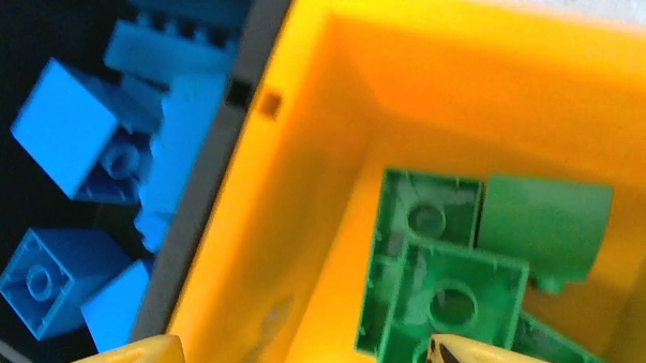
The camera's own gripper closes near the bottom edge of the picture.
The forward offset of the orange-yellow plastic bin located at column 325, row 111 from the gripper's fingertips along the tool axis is 0.04 m.
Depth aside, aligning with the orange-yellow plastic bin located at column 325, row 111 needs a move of 0.01 m to the right and 0.04 m up.
